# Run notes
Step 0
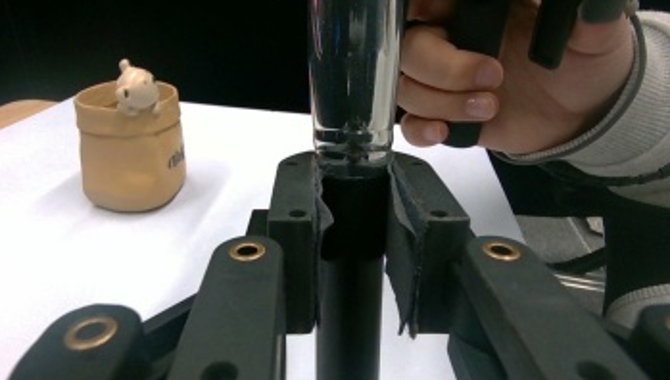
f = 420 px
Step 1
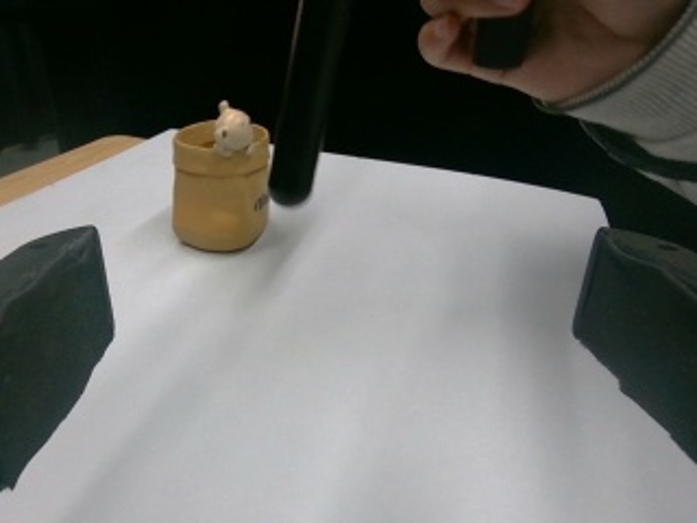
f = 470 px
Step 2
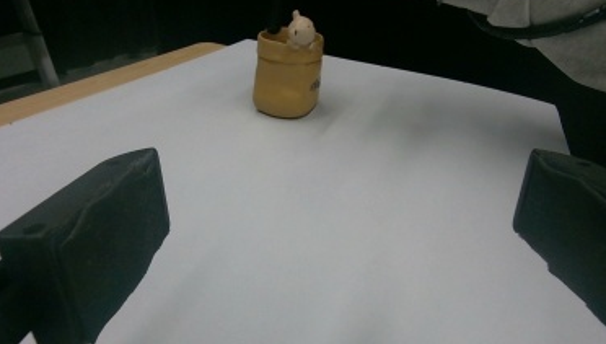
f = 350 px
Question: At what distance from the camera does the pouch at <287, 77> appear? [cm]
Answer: Roughly 36.4 cm from the viewpoint.

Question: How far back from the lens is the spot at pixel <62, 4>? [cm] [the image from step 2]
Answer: Estimated at 200.2 cm.

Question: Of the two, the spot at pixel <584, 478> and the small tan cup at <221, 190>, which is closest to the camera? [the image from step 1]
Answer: The spot at pixel <584, 478> is closest.

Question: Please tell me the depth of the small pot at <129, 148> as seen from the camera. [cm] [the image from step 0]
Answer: 28.5 cm.

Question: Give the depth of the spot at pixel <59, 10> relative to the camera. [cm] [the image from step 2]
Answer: Estimated at 199.2 cm.

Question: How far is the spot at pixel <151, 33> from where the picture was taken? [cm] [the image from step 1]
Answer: Roughly 101.5 cm.

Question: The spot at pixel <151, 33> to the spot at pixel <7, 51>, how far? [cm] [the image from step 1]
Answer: Just about 164.4 cm.

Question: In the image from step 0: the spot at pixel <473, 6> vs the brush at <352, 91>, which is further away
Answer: The spot at pixel <473, 6>, by depth.

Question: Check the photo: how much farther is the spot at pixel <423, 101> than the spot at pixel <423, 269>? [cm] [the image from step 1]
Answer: Around 36.3 cm, I think.

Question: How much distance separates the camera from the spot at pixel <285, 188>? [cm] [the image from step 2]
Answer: Roughly 28.8 cm.

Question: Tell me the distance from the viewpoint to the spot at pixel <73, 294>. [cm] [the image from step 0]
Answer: It's about 23.2 cm away.

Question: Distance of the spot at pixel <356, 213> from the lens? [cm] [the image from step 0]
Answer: Its depth is about 9.7 cm.

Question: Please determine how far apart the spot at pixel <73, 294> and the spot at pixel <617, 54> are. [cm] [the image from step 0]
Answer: approx 30.7 cm

